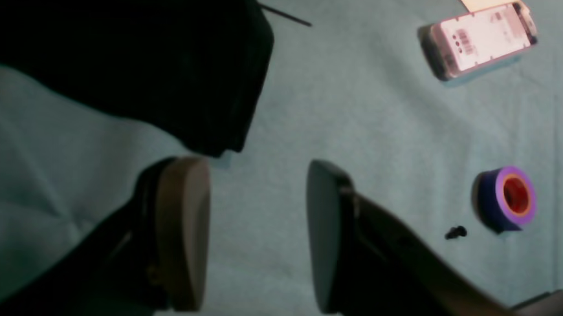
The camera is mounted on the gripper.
Prompt: the depth at the purple tape roll at x=505, y=186, in inches? A rough figure will do. Just the number.
Response: 12

Prompt: Do you know how wide the purple tape roll at x=505, y=186 is, in inches? A rough figure will do. Just the number.
Response: 2

